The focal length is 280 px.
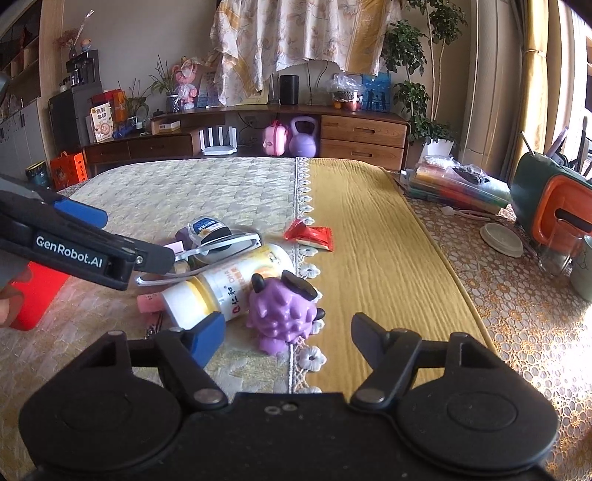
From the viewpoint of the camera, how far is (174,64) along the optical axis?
5.232 feet

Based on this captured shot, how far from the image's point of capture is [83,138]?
5.710 ft

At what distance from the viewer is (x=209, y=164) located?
22.61 inches

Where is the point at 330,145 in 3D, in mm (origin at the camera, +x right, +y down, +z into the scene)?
(237, -631, 1523)

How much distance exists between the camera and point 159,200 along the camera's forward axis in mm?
432

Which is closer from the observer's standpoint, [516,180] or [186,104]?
[516,180]

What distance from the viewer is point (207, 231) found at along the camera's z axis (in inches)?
10.80

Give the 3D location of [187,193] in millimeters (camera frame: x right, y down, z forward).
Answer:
(-180, -104, 451)

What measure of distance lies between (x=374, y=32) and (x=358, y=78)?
352 mm

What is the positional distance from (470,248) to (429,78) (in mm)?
1535

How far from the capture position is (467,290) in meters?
0.26

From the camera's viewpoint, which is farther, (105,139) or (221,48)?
(105,139)

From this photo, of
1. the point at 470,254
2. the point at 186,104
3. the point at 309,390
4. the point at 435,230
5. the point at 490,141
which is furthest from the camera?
the point at 186,104

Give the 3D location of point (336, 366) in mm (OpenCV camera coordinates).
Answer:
(34, 85, 194)

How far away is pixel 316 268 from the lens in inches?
11.36

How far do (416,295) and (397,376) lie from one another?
0.22 meters

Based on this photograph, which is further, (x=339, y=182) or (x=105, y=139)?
(x=105, y=139)

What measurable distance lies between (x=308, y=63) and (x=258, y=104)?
0.45 metres

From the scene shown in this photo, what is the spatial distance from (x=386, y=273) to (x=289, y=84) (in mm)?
1712

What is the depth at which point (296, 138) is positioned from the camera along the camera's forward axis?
1.57 meters

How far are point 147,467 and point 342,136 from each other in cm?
164.7

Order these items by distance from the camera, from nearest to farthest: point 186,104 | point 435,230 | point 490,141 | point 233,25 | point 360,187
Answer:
point 435,230 < point 360,187 < point 490,141 < point 233,25 < point 186,104

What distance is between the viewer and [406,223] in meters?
0.37
